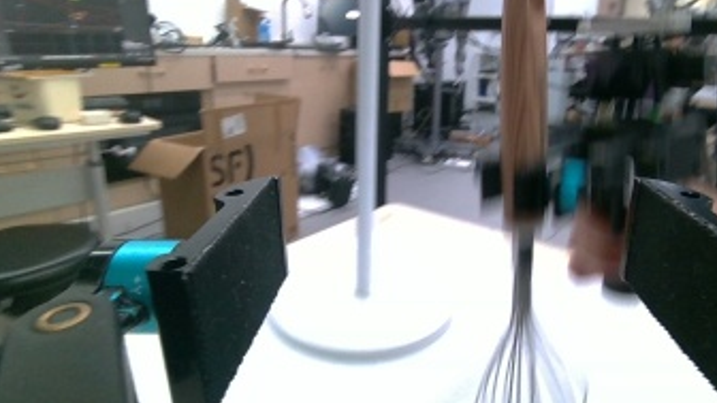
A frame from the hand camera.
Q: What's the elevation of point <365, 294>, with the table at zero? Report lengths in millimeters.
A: It's 15 mm up.
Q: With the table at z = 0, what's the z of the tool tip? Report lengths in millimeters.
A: The drop is 247 mm.
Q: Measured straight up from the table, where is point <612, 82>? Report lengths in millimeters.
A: It's 271 mm up.
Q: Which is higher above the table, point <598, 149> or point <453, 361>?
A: It's point <598, 149>.
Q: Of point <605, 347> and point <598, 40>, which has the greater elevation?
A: It's point <598, 40>.
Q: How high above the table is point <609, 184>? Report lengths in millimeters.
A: It's 224 mm up.
